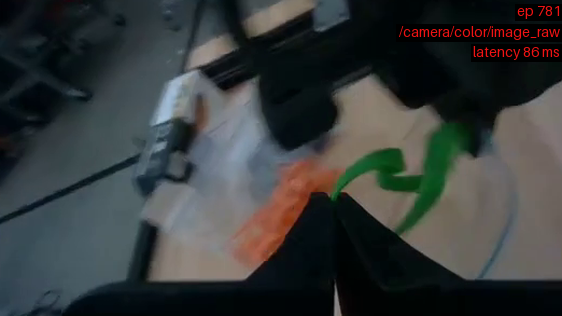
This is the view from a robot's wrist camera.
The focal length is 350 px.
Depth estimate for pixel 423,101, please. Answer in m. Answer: 0.14 meters.
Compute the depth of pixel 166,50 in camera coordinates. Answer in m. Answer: 2.78 meters.
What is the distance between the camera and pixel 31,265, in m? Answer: 2.18 meters.
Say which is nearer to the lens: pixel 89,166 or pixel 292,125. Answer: Pixel 292,125.
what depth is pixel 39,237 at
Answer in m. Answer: 2.32 meters.
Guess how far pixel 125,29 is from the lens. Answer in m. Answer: 3.58 meters.
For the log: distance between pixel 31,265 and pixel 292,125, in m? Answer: 2.61 meters.
